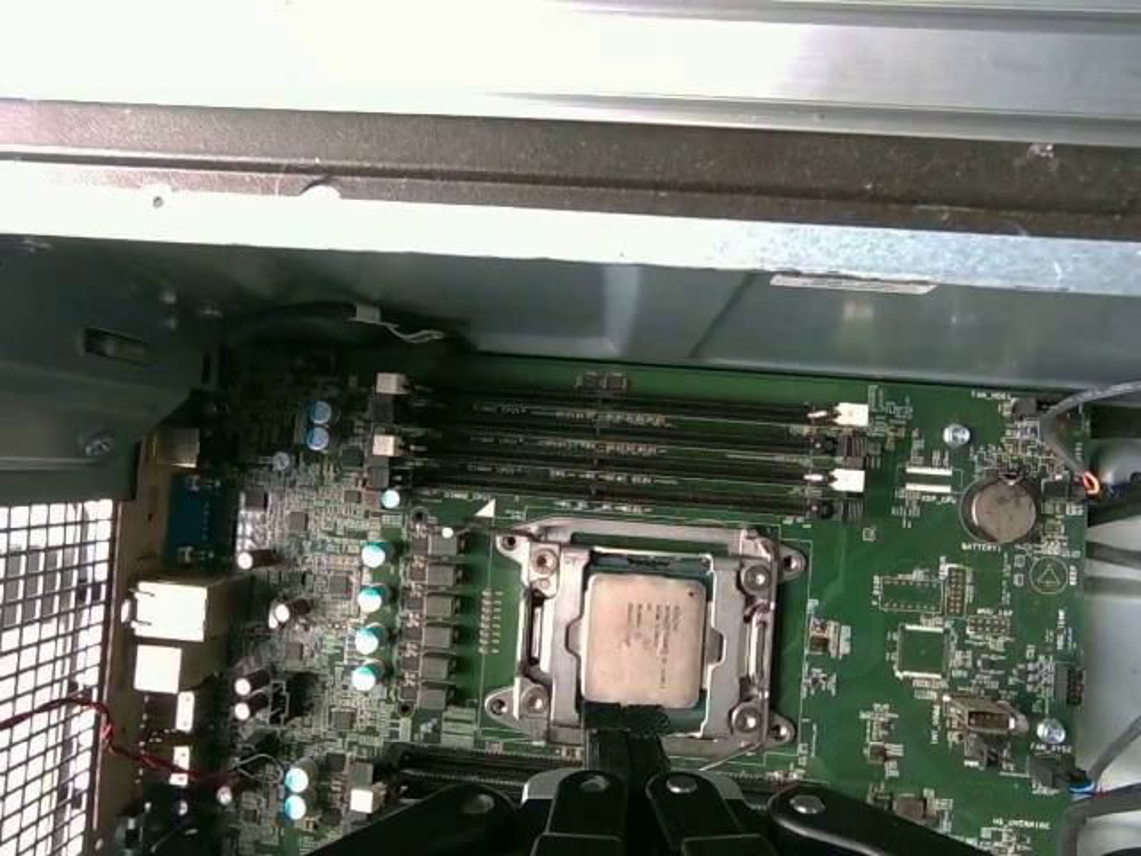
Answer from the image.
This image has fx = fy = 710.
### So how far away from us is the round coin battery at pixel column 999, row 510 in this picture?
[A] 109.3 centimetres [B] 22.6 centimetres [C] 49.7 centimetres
[B]

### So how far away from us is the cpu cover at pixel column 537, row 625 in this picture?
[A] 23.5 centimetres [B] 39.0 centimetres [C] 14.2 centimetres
[A]

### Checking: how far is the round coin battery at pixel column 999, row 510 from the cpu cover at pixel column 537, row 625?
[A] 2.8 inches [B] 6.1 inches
[B]

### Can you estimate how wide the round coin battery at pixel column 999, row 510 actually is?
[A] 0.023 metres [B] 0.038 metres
[A]

